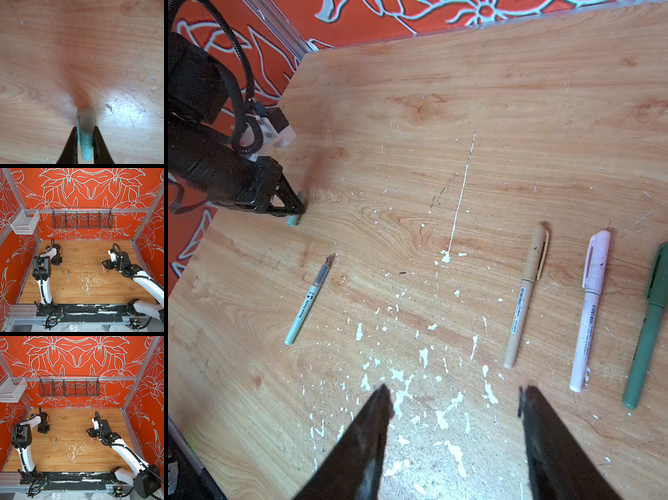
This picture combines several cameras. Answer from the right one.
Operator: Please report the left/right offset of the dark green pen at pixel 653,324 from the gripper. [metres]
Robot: It's 0.166 metres right.
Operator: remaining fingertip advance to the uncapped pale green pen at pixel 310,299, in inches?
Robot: Still 10.1 inches.
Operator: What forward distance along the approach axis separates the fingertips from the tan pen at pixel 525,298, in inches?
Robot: Close to 6.3 inches.
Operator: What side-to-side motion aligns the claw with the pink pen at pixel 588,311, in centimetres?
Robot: 12.1 centimetres right or so.
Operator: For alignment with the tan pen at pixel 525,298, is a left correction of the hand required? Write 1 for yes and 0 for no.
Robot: 0
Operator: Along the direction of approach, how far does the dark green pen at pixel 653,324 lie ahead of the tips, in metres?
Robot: Around 0.114 metres forward.
